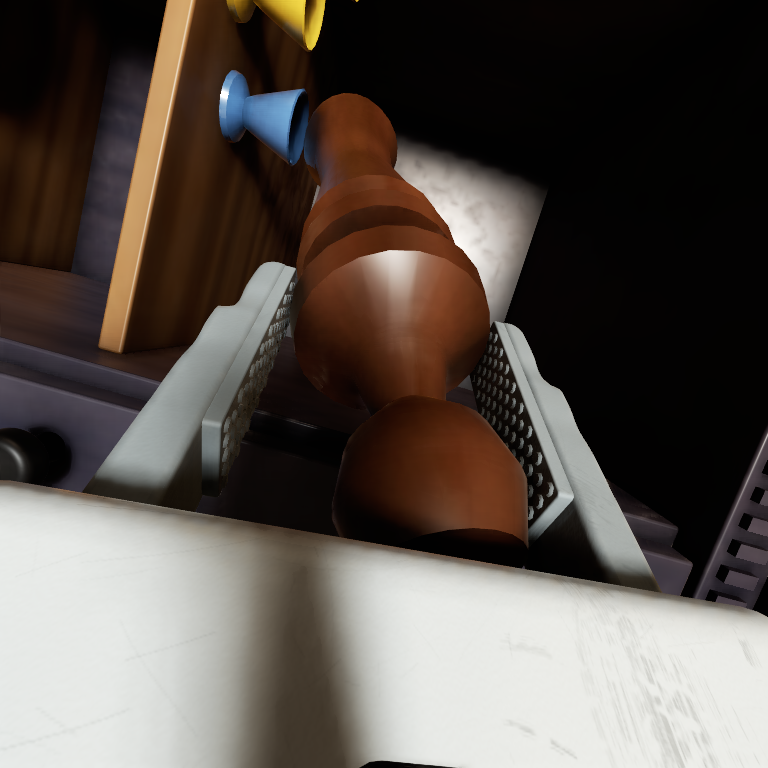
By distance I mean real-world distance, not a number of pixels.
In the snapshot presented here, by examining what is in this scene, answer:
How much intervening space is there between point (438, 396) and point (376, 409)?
0.052 ft

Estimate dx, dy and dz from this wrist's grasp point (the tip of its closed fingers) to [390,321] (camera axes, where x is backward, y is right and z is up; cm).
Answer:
(3.2, 0.0, -0.8)

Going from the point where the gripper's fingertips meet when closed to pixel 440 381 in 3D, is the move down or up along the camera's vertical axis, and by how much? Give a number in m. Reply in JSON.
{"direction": "down", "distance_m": 0.024}

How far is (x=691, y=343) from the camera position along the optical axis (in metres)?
0.256

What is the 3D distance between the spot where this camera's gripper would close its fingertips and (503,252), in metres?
0.533

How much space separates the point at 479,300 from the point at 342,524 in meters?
0.076

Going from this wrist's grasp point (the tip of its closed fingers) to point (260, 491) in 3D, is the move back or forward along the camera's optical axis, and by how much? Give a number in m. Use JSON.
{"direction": "forward", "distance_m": 0.051}

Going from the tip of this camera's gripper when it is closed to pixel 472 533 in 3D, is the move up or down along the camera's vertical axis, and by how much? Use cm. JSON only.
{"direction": "down", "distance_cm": 4.9}

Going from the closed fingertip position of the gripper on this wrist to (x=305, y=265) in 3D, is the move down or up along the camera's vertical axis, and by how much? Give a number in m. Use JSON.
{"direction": "up", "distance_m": 0.018}

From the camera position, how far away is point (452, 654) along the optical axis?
0.041 meters

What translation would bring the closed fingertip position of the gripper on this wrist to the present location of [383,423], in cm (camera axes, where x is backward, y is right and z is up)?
(6.0, -0.2, -3.2)

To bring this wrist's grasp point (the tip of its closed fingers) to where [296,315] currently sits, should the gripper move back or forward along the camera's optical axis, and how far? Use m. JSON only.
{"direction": "back", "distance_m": 0.022}

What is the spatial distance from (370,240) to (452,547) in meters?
0.082

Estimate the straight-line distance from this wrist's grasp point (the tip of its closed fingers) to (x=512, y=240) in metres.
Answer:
0.541

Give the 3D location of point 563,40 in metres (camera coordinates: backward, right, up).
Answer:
(-0.380, 0.164, 0.314)

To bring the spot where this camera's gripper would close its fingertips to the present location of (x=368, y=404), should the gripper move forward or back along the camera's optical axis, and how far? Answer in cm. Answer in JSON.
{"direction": "back", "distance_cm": 3.4}

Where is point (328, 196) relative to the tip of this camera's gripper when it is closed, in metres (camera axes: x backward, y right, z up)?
(-0.017, -0.024, 0.048)

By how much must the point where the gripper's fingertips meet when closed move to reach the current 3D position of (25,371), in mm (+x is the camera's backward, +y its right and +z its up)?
(-50, -170, -19)

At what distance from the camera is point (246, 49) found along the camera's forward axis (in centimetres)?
27.5

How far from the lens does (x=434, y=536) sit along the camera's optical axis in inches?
2.68
